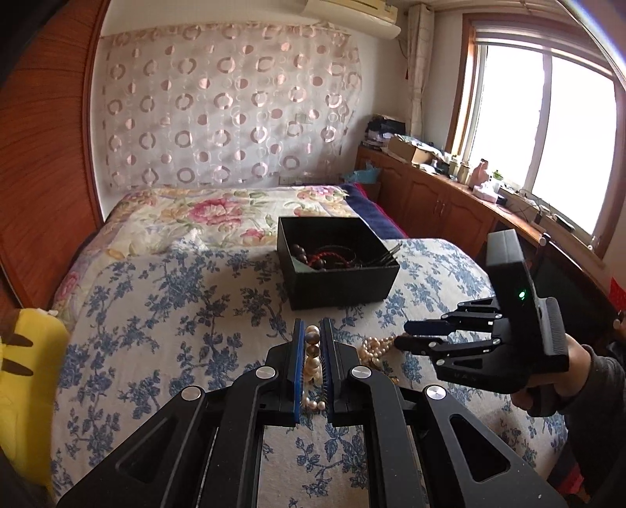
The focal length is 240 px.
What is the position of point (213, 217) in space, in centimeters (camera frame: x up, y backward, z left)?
(22.7, -104.5, 46.3)

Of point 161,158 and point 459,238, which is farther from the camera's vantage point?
point 161,158

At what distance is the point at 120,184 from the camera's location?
59.62 inches

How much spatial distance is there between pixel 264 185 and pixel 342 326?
2040mm

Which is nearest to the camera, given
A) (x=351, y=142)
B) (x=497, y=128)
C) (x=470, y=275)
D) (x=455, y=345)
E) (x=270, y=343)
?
(x=455, y=345)

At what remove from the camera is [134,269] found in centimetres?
28.5

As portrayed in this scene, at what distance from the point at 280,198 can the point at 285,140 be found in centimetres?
94.0

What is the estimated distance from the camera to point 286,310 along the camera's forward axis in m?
0.27

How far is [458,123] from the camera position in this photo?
146.9 centimetres

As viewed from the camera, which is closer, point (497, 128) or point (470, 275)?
point (470, 275)

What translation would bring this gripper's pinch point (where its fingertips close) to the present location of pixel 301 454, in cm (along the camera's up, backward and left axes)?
(-11.5, -1.7, 0.8)

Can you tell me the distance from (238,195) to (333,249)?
1035 mm

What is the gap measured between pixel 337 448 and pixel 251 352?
123mm

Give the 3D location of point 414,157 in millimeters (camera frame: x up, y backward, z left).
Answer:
(815, -1567, -761)

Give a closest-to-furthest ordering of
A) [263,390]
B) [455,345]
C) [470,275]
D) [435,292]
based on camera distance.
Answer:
[263,390] < [455,345] < [435,292] < [470,275]

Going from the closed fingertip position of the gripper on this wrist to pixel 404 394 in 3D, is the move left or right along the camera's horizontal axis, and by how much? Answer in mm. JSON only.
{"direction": "right", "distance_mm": 33}

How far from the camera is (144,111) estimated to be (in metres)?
1.27

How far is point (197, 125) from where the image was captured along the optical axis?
1539mm

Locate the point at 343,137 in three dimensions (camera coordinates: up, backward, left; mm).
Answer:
(1208, -2028, -286)

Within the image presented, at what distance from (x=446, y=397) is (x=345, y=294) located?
21.5 cm

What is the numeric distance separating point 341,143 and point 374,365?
7.324ft

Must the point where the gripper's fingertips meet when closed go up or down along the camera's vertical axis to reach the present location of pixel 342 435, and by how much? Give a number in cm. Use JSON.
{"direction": "down", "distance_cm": 10.8}

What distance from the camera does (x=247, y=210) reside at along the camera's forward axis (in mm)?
1137

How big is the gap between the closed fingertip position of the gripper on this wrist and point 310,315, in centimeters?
14.3

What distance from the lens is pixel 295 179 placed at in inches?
84.18

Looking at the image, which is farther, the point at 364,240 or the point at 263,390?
the point at 364,240

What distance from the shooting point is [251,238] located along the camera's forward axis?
0.90 metres
